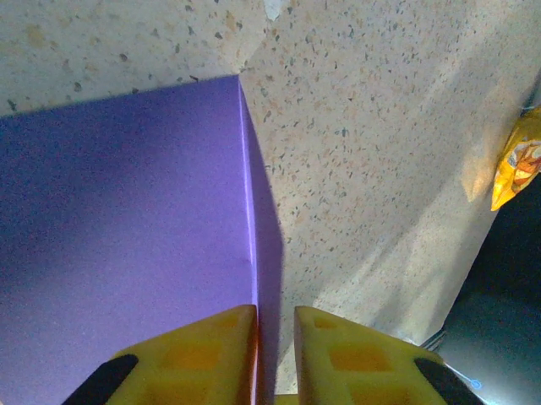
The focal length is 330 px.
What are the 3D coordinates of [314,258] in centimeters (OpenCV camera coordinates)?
(2.5, 3.3, 19.2)

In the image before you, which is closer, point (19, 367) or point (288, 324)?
point (19, 367)

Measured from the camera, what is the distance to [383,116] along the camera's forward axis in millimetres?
186

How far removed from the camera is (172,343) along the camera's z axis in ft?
0.226

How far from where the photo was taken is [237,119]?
116mm

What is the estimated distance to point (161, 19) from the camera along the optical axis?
87 millimetres

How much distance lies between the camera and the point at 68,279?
0.312 ft

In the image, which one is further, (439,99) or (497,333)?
(497,333)

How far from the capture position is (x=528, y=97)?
0.423 meters

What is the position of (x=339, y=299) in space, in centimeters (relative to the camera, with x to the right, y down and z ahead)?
(5.0, 7.1, 24.0)

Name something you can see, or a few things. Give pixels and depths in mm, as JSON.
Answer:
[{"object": "paper", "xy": [127, 236], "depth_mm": 103}]

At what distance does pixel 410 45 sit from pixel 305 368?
0.178 meters

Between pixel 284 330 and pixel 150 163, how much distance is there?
14.3cm

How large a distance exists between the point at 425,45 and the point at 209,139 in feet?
0.502

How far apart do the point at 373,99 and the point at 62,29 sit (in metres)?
0.142

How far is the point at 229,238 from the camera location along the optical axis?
0.442 feet

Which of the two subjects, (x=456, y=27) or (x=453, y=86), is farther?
(x=453, y=86)

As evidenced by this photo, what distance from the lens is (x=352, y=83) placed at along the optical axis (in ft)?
0.510
